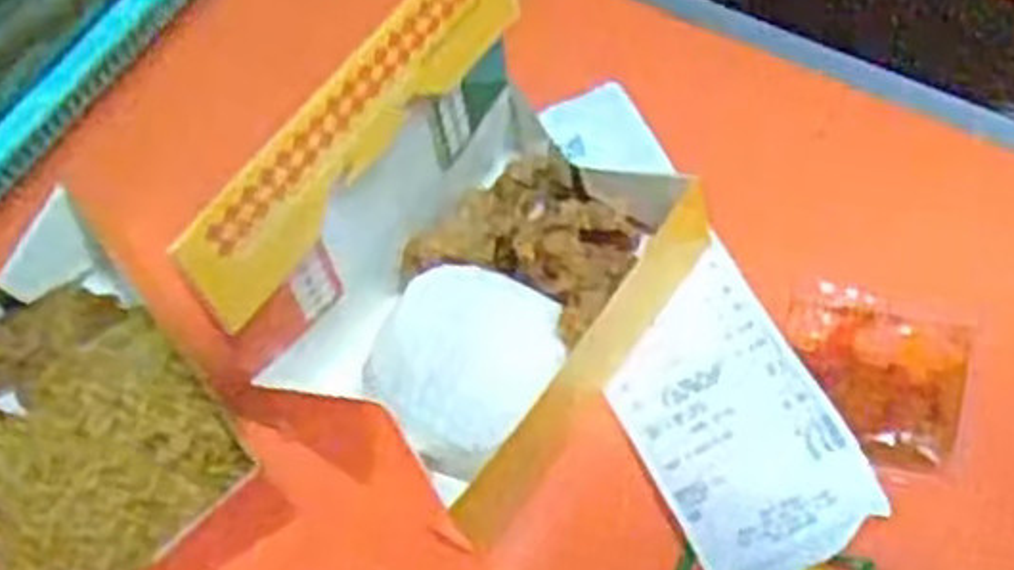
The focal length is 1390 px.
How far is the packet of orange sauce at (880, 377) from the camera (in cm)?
59.6
